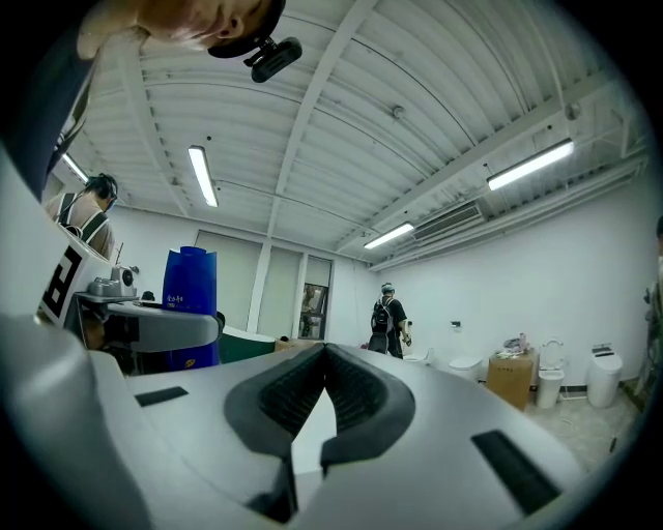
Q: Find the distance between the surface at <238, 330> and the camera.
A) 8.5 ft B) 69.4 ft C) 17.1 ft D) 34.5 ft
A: A
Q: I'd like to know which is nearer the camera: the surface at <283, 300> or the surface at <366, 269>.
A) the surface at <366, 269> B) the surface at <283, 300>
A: B
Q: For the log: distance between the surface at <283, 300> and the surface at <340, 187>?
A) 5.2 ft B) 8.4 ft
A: B
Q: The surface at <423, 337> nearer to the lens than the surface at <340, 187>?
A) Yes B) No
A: B
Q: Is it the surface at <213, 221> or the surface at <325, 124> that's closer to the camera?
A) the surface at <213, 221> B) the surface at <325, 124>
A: B
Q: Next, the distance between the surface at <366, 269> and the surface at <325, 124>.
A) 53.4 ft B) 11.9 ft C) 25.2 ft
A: B
